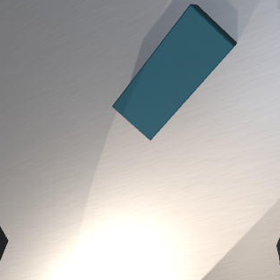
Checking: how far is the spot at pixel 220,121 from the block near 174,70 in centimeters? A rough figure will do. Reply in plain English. About 5 cm apart.
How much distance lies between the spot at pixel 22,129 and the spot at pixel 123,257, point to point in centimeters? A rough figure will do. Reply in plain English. roughly 13 cm
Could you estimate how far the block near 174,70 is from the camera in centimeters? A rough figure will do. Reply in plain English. 19 cm or so.
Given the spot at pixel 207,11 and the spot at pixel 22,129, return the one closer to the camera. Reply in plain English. That would be the spot at pixel 207,11.
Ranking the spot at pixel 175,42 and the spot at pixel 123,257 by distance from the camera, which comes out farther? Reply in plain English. I'd go with the spot at pixel 123,257.
